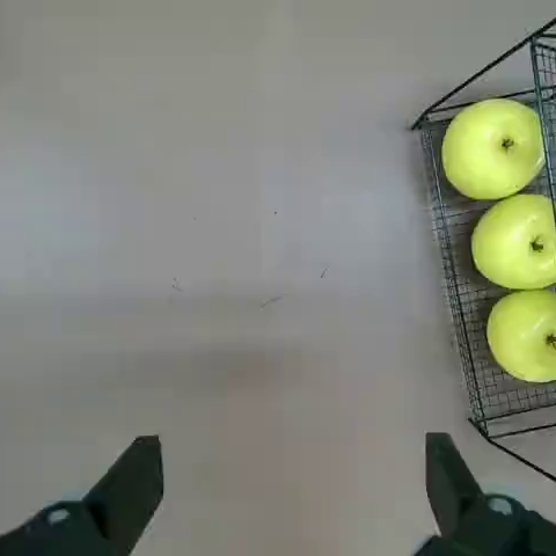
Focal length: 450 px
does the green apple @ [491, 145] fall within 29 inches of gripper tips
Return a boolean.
true
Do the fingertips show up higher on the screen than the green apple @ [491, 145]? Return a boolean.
false
